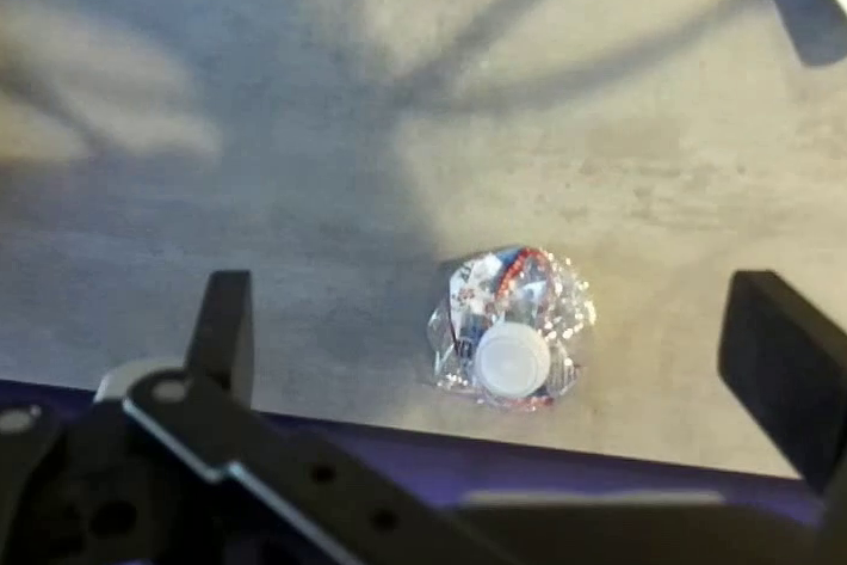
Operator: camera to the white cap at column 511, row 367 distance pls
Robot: 345 millimeters
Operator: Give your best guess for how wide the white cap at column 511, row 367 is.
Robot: 29 millimeters
